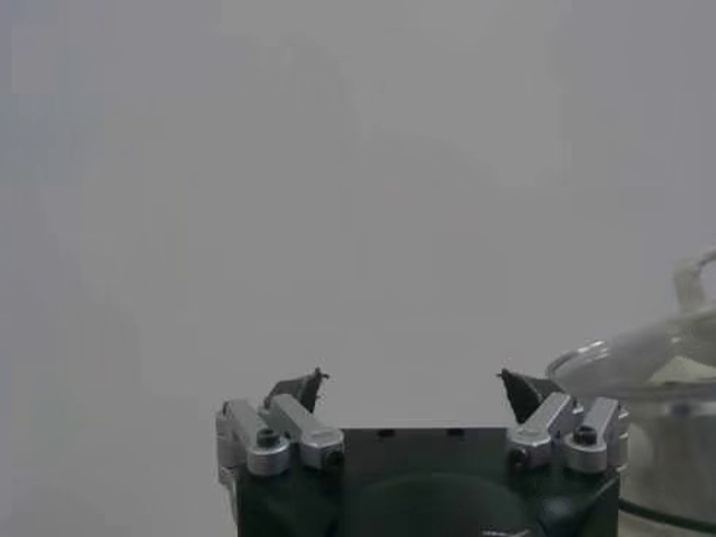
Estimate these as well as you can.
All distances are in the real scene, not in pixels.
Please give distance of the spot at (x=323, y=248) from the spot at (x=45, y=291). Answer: 31.4 centimetres
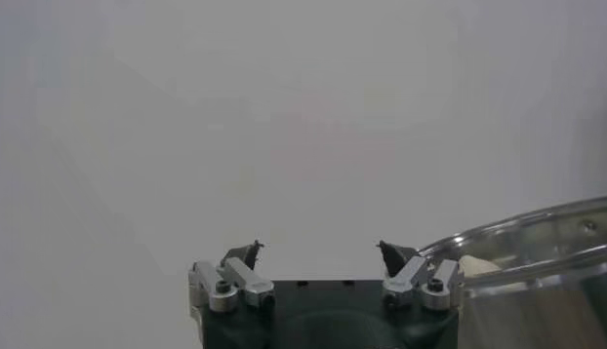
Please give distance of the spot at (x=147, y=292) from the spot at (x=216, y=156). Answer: 27.0 centimetres
